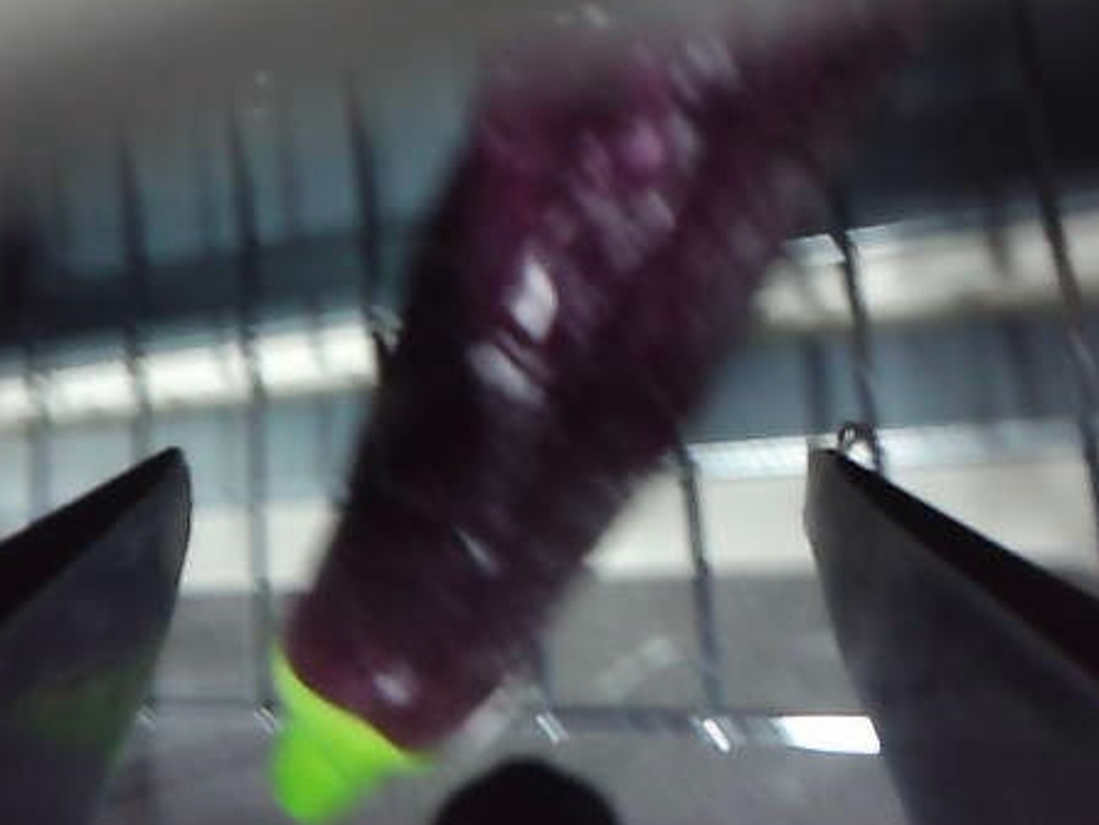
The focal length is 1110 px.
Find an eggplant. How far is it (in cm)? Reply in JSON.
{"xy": [634, 178], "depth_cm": 11.0}
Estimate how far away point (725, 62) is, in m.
0.11
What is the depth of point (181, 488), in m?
0.12
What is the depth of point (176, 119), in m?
0.12
